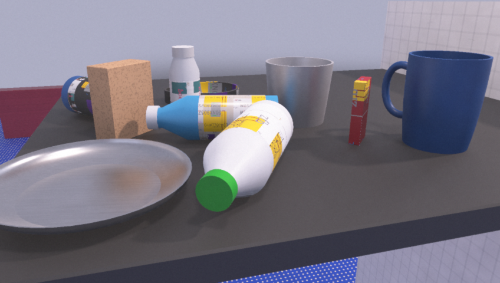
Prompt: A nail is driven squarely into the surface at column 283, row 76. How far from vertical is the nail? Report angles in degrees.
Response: 85°.

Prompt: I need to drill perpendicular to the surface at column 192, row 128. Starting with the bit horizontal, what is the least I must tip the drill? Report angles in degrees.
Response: 13°.

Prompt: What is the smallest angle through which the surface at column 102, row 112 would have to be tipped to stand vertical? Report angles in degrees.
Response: 0°.

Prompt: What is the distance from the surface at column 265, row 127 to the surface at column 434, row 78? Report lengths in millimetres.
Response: 208 millimetres.

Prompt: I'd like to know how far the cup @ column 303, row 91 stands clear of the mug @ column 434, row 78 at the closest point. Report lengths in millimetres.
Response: 69 millimetres.

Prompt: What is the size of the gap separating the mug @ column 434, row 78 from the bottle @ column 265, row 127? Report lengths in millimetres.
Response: 144 millimetres.

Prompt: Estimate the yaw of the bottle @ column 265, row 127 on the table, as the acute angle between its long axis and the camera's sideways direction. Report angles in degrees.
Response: 74°.

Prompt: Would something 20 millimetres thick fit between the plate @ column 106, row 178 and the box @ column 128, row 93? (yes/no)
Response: Yes.

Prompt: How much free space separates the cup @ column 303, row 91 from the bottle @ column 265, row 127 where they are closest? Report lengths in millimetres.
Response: 89 millimetres.

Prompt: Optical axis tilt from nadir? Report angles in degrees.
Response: 70°.

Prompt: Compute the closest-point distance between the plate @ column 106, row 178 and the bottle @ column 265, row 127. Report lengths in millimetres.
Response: 12 millimetres.

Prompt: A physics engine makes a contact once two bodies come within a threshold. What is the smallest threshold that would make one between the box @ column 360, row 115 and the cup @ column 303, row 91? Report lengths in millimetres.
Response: 51 millimetres.

